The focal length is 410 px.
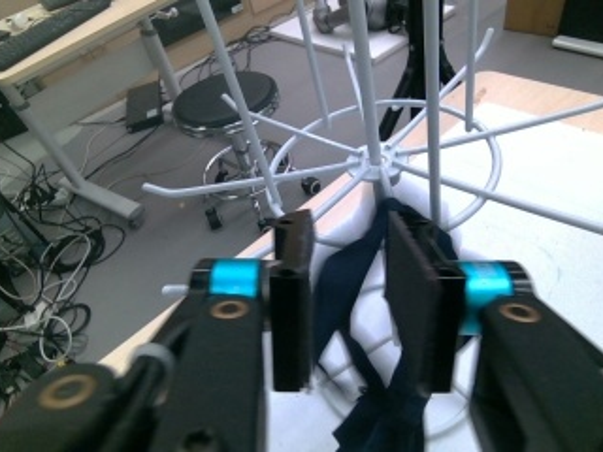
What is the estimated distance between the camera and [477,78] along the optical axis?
2.057 feet

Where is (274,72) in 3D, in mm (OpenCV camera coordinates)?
(-156, -886, 2363)

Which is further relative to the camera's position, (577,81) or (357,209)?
(577,81)

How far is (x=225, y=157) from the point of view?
170.3 cm

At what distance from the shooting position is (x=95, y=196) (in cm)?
161.3

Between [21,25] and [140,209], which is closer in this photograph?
[21,25]

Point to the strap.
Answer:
(355, 283)

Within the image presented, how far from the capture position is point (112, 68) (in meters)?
1.654

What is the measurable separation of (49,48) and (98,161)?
942mm

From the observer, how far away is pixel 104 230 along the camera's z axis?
1.598 m

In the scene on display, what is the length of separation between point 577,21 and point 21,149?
277.7 centimetres

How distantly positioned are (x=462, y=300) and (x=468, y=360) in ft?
0.876

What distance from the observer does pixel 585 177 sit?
416 mm

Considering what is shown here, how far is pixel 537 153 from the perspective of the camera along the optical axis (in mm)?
456

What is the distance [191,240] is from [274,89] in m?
0.615

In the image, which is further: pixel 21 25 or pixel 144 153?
pixel 144 153

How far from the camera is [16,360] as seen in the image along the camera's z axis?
1200 mm

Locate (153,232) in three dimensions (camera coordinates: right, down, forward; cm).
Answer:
(-55.1, 2.5, 153.9)
